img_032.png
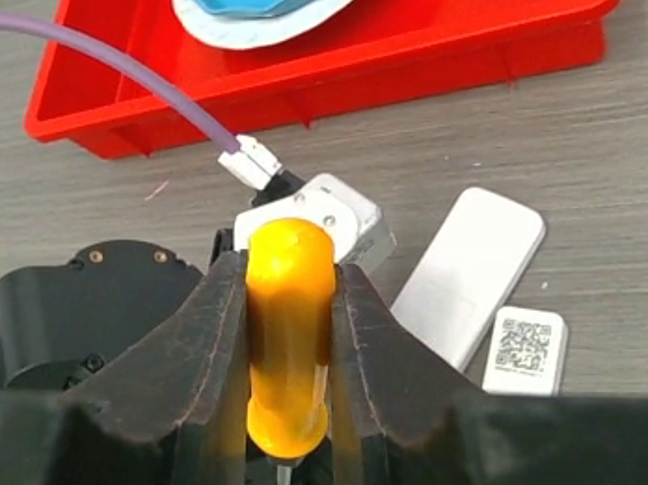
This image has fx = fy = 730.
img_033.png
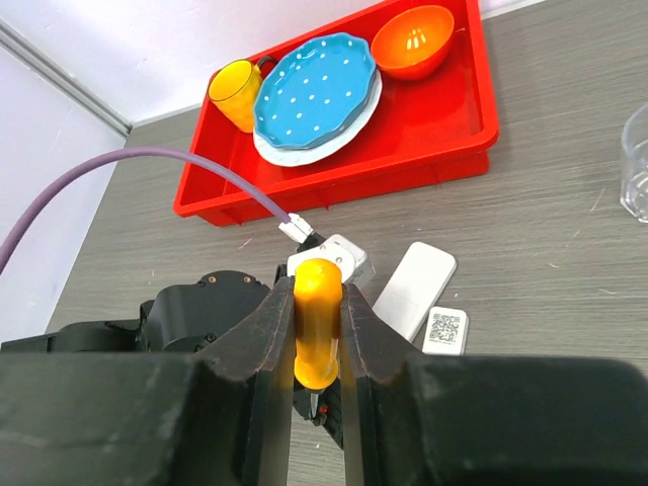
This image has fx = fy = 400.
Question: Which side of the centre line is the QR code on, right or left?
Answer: Right.

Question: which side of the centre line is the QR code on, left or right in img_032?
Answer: Right.

